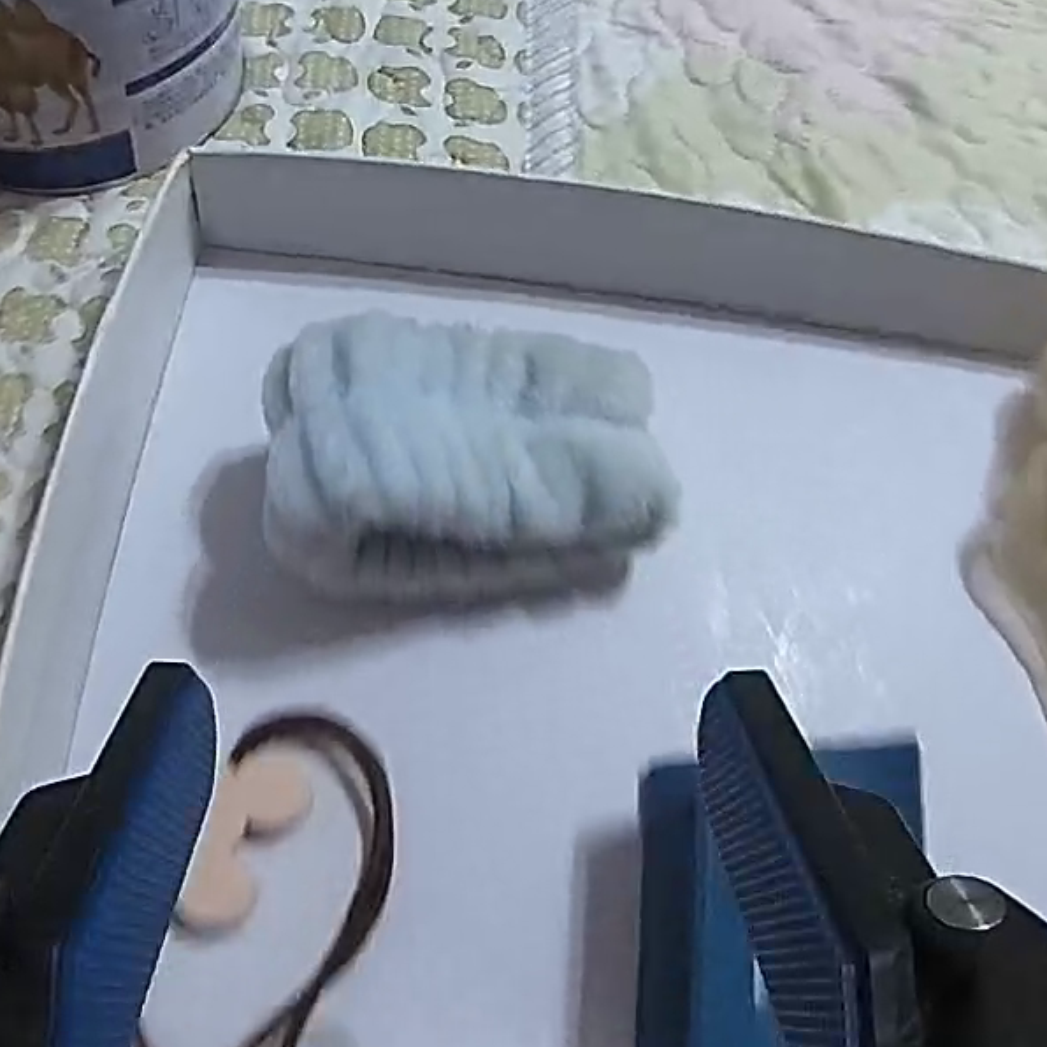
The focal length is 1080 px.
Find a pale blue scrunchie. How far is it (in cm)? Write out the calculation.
Location: (468, 459)
Opposite edges: (264, 456), (666, 456)
Size in the image = 666 − 264 = 402 px
True size ≈ 8.0 cm
Distance from the camera = focal length × true size / size in the image = 1080 × 8.0 / 402 = 21.5 cm
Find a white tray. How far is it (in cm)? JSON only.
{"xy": [819, 266], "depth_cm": 26.5}
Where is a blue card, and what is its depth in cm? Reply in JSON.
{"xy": [670, 924], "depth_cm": 18.3}
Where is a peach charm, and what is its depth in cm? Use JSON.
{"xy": [223, 882], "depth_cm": 18.8}
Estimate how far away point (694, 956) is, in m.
0.164
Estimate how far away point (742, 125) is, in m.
0.323
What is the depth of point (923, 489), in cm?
25.4
